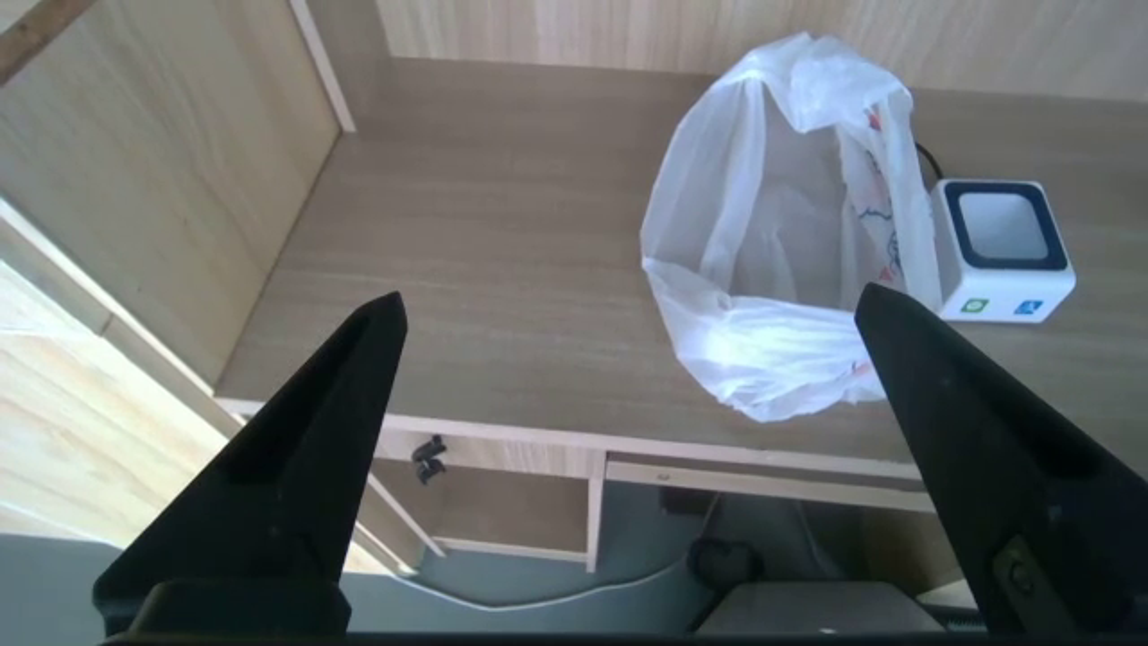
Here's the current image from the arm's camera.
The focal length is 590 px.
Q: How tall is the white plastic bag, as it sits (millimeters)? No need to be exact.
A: approx. 133mm
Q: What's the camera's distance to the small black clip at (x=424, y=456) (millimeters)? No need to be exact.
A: approx. 499mm
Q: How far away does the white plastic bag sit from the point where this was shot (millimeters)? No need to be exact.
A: approx. 554mm
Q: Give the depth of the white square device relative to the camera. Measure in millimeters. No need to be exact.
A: approx. 484mm
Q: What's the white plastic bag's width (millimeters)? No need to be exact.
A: approx. 222mm
